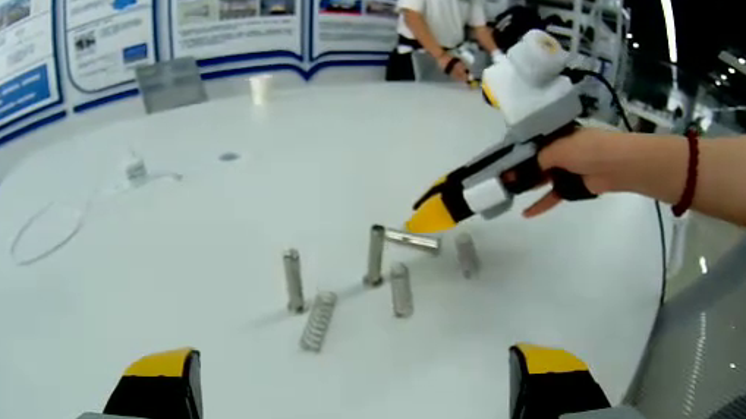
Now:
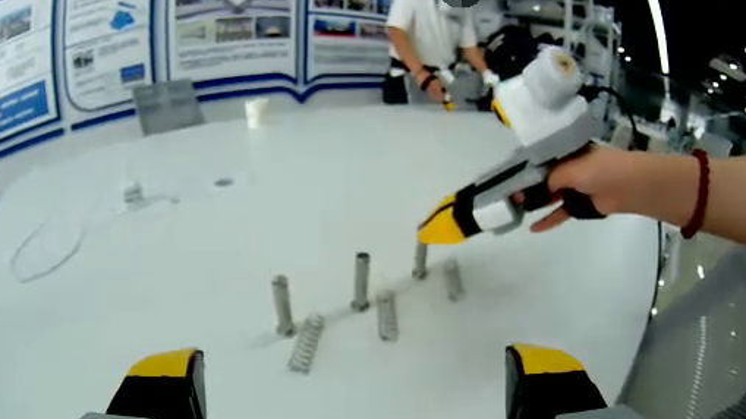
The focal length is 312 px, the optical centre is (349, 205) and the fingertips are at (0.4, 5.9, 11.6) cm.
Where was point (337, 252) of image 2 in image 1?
[345, 226]
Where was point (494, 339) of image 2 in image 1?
[507, 319]
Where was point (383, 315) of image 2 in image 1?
[397, 291]
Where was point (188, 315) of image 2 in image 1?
[193, 296]
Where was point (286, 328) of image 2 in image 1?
[297, 305]
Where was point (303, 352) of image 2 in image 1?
[315, 330]
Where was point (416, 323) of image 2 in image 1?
[431, 299]
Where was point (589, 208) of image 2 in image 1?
[581, 189]
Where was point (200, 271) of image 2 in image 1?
[205, 248]
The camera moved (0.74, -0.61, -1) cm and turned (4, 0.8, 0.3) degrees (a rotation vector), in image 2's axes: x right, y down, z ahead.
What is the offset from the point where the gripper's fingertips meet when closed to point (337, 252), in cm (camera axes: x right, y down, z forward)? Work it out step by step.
Same point in image 1: (345, 226)
Lens distortion: small
Without the rotation = (345, 226) rotated by (-4, -0.8, -0.3) degrees = (341, 248)
Shift in x = 341 - 337 = 4 px, too small to triangulate
Depth by eye ≈ 35.5 cm
Right of the camera = (x - centre x) × depth / focal length = (337 - 349) × 35.5 / 312 = -1.4 cm
Down from the camera = (y - centre y) × depth / focal length = (252 - 205) × 35.5 / 312 = 5.3 cm
Offset = (right, down, depth) - fingertips = (-1.4, 5.3, 35.5) - (0.4, 5.9, 11.6) = (-1.8, -0.6, 23.9) cm
Would closing now pinch that exact spot? no
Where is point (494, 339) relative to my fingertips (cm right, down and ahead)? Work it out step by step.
Same point in image 1: (507, 319)
Lens distortion: too large to triangulate
Depth by eye ≈ 23.6 cm
Right of the camera ≈ 12.8 cm
Down from the camera ≈ 11.8 cm
Offset = (right, down, depth) - fingertips = (12.8, 11.8, 23.6) - (0.4, 5.9, 11.6) = (12.4, 5.9, 12.0) cm
Would closing now pinch that exact spot? no
